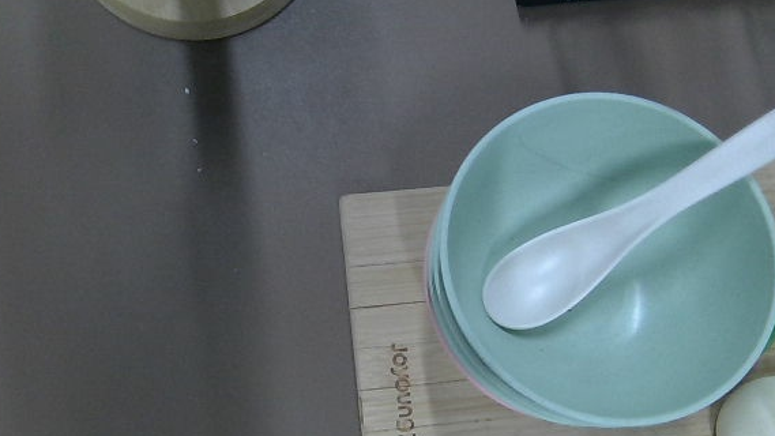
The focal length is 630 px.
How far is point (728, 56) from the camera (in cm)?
38.2
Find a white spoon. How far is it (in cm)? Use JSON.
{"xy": [540, 281], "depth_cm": 28.3}
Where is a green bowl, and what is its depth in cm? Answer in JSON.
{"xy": [666, 335], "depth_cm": 28.1}
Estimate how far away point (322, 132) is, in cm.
36.3
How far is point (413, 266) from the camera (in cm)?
34.7
